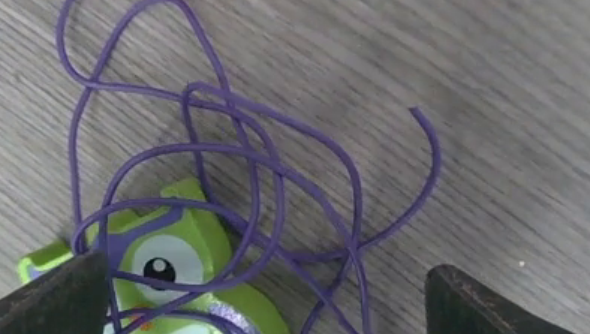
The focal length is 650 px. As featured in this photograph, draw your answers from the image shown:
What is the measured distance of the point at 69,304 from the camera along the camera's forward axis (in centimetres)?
12.1

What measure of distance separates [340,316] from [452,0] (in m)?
0.081

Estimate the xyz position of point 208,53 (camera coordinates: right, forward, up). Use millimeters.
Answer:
(-21, 159, 28)

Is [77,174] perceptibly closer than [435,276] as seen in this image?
No

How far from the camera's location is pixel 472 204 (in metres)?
0.157

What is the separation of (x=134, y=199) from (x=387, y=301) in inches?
2.67

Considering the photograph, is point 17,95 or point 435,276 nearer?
point 435,276

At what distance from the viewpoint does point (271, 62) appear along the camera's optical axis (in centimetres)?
16.0

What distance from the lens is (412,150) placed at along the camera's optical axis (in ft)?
0.517

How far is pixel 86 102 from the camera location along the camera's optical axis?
0.168 metres

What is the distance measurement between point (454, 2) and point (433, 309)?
0.070 metres

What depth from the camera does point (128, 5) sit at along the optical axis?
164mm

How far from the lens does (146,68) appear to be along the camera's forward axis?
165 millimetres

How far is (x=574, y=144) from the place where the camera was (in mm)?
152

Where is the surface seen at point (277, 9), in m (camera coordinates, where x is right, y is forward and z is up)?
(-0.004, 0.159, 0.038)

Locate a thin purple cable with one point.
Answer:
[237, 162]

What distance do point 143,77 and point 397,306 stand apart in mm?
87
